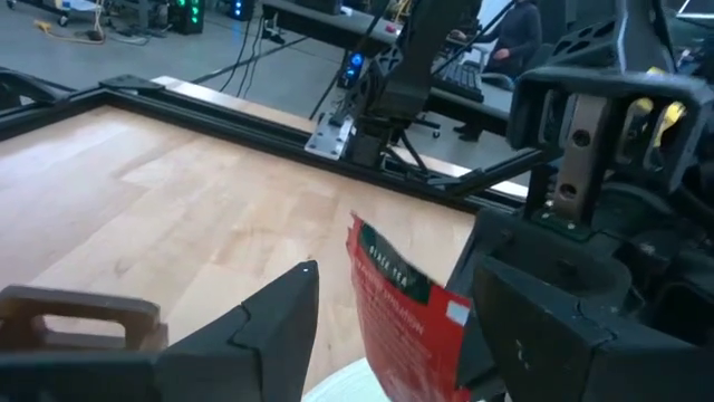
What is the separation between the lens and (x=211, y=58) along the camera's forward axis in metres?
3.745

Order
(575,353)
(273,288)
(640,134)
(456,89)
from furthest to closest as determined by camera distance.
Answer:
(456,89) > (640,134) > (273,288) > (575,353)

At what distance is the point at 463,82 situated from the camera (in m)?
0.903

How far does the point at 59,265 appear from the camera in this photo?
26.1 cm

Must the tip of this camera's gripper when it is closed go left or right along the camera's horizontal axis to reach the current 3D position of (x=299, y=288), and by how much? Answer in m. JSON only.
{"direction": "left", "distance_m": 0.024}

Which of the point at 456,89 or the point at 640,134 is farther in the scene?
the point at 456,89

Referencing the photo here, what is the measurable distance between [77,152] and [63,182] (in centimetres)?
6.0

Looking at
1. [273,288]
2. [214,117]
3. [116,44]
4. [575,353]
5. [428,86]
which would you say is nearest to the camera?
[575,353]

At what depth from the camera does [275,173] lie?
1.507 feet

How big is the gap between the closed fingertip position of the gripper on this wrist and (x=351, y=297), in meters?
0.216

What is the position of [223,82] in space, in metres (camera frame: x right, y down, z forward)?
(-1.212, -1.090, 3.200)

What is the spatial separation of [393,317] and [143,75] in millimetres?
3426

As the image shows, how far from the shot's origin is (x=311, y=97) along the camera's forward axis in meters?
3.476

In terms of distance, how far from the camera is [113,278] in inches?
10.41

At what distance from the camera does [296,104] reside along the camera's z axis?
319.9 centimetres

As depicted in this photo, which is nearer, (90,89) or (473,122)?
(90,89)

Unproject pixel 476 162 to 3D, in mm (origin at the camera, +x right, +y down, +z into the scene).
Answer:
(1019, -367, 3141)

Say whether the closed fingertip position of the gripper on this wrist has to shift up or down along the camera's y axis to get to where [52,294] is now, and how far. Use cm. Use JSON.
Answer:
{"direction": "down", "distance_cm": 2.4}

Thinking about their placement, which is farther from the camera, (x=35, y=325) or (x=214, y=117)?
(x=214, y=117)

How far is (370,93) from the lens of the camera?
1.508 feet

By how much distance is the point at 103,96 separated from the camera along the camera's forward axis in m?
0.479

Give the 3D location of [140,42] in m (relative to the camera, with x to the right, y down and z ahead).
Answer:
(-2.146, -1.577, 3.490)

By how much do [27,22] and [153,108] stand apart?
3.982 metres

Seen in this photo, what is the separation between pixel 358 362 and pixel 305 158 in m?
0.307

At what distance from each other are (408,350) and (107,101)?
550mm

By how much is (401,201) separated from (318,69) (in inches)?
170.05

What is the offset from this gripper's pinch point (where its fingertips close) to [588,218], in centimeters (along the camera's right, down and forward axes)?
(7.4, -1.4, 2.2)
